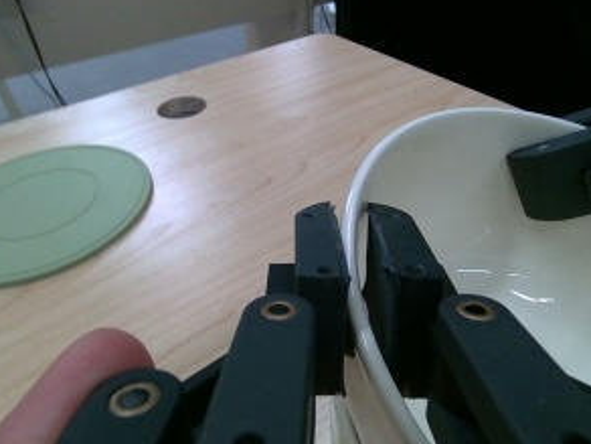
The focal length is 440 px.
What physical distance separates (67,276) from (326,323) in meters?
0.249

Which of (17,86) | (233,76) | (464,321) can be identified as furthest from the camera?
(17,86)

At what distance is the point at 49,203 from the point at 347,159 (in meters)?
0.228

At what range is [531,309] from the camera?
19.3 cm

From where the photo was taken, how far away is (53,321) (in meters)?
0.253

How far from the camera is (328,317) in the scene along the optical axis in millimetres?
78

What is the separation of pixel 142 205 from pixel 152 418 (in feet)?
0.940

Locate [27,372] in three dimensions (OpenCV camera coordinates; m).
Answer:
(-0.137, 0.077, 0.229)

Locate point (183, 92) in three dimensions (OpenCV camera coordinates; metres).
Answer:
(-0.120, -0.139, 0.474)

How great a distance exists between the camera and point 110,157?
0.373 m

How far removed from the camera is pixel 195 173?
14.01 inches

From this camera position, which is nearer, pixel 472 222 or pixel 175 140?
pixel 472 222

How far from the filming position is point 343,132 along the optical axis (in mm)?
391

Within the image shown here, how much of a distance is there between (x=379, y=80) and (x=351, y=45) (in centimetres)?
11.0

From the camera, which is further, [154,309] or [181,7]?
[181,7]

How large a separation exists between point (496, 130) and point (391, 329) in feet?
0.431

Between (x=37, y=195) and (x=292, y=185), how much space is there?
7.59 inches

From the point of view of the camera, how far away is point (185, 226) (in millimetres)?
308

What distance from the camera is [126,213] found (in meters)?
0.315

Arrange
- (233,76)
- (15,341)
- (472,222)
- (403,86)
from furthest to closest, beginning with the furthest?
(233,76), (403,86), (15,341), (472,222)

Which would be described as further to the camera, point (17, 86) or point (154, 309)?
point (17, 86)

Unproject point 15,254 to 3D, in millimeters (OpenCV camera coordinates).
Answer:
(-181, 21, 289)

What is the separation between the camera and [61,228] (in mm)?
306
